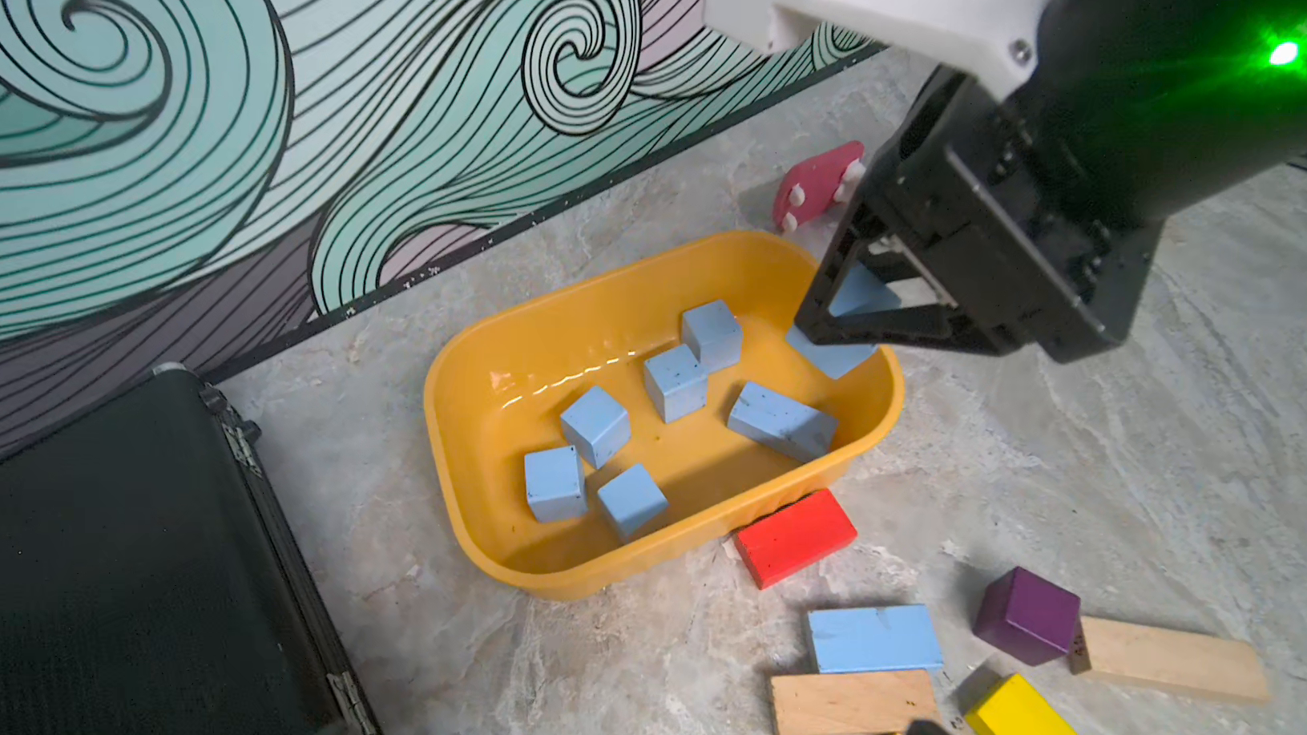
How broad is the blue brick at (554,472)?
1) 2.1 in 2) 1.3 in
2)
The blue cube at (598,426): how wide?
1) 3.2 in 2) 1.5 in 3) 4.7 in 4) 2.2 in
2)
Give the depth of the blue cube at (598,426) relative to the camera.
1) 22.9 in 2) 12.6 in
2)
